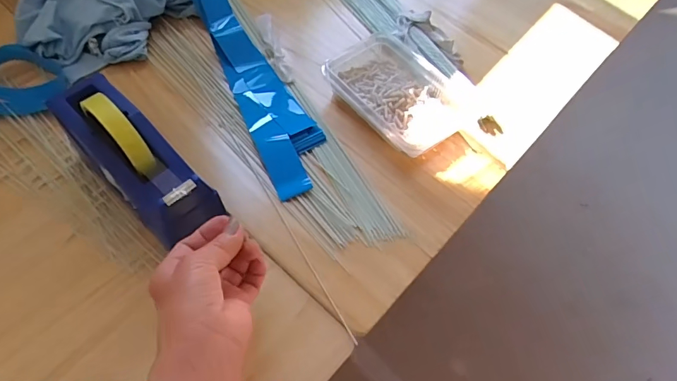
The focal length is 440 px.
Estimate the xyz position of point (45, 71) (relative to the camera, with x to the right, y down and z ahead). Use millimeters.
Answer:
(-394, -160, 596)

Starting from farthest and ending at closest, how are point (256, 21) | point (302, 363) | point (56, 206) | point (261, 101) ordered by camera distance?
point (256, 21), point (261, 101), point (56, 206), point (302, 363)

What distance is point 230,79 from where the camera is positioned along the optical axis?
598 mm

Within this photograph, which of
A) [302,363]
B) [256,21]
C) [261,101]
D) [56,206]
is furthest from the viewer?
[256,21]

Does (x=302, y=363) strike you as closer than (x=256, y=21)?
Yes

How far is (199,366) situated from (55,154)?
392mm

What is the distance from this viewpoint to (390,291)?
1.494 feet

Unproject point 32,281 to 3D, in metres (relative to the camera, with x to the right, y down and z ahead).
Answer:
(-0.315, 0.094, 0.456)

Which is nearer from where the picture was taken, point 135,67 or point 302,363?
point 302,363

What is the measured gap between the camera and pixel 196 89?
0.587 m

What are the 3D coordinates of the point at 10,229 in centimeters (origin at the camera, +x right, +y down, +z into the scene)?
(-35.6, 4.3, 48.0)

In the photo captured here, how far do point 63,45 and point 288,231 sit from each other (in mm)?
412

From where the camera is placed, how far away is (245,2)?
69.0cm

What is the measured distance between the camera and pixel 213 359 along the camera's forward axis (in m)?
0.279

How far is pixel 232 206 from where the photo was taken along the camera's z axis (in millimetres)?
501

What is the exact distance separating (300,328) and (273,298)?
0.135 feet

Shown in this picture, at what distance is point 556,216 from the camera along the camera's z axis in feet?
4.071

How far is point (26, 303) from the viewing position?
0.444 metres

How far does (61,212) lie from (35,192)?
4.6 centimetres

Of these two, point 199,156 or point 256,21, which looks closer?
point 199,156

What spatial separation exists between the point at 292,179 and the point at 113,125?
0.194 m

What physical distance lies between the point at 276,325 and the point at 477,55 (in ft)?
1.547

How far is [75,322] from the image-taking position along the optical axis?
0.436 m
